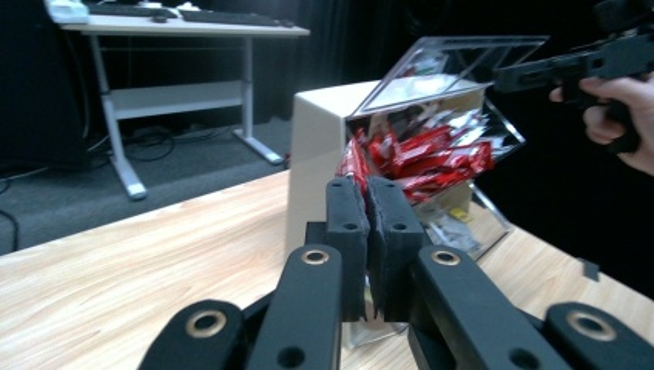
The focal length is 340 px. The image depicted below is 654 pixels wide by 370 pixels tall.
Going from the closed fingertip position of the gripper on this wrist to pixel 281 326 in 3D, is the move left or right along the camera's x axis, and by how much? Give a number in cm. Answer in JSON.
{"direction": "left", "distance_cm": 1.7}

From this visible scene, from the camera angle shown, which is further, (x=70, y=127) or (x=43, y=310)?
(x=70, y=127)

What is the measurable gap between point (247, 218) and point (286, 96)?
206.4 cm

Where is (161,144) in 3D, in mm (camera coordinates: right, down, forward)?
(-989, -247, 1986)

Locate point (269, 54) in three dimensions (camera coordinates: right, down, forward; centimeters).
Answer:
(-38.9, -87.6, 223.5)

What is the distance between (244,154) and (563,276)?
1770 mm

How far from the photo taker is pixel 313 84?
2.454m

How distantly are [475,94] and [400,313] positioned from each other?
0.423m

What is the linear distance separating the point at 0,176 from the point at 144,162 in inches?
22.83

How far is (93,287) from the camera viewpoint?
39.2cm

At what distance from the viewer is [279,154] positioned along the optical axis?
2.107 metres

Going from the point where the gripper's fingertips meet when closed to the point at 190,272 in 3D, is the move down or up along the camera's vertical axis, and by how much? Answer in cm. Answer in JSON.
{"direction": "down", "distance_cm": 10.4}

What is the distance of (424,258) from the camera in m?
0.071

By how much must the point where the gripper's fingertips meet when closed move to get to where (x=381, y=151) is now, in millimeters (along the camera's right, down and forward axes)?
(35, -35, 163)

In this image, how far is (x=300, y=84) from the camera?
2.440 m

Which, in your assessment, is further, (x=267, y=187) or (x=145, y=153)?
(x=145, y=153)

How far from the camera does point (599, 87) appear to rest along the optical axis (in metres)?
0.298

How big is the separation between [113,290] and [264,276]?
177 millimetres

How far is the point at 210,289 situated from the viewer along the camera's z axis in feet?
1.360

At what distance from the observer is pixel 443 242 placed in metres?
0.434

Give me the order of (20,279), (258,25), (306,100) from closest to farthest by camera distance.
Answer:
(306,100) < (20,279) < (258,25)

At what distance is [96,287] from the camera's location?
1.289 ft

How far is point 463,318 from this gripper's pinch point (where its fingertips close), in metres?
0.062

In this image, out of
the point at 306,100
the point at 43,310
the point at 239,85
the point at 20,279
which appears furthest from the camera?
the point at 239,85

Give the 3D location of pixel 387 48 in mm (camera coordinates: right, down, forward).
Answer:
(278, -629, 1532)

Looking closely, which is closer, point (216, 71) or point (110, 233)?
point (110, 233)

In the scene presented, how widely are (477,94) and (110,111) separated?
1.687m
